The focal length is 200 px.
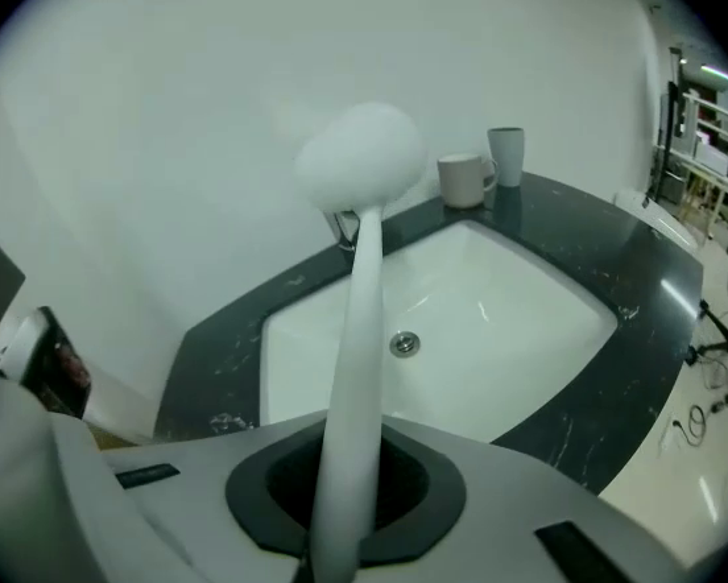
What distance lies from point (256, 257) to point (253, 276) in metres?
0.047

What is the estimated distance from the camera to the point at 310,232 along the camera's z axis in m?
0.431

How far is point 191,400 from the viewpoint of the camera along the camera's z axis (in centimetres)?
26.1

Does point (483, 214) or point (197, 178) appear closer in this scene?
point (197, 178)

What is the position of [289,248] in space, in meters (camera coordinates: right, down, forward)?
(-0.167, -0.098, 0.428)

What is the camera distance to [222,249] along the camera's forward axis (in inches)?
14.20

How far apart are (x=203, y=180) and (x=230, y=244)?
138 mm

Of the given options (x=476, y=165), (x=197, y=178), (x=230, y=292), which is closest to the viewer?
(x=197, y=178)

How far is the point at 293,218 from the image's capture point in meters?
0.396

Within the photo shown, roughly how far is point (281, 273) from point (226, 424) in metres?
0.329

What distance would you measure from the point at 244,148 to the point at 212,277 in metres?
0.277

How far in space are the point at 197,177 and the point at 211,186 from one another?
33 millimetres

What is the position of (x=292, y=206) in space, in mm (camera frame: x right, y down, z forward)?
(-146, -177, 382)

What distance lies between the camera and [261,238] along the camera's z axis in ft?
1.272

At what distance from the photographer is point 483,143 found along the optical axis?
1.445ft

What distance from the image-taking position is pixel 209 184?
11.24 inches

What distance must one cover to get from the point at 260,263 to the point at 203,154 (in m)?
0.246

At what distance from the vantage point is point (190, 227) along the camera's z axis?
0.305 m

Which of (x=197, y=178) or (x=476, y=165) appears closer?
(x=197, y=178)

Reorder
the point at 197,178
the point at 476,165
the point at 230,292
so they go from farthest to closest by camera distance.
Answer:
the point at 230,292
the point at 476,165
the point at 197,178

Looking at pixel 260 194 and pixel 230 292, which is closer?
pixel 260 194

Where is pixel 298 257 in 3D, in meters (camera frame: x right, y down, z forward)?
(-0.152, -0.080, 0.449)

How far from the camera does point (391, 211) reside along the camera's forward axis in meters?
0.471
